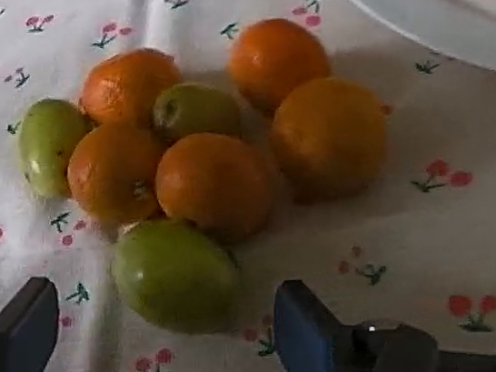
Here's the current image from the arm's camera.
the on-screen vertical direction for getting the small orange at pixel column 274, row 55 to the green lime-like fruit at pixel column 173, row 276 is down
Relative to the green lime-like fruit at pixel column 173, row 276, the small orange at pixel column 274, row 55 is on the right in the image.
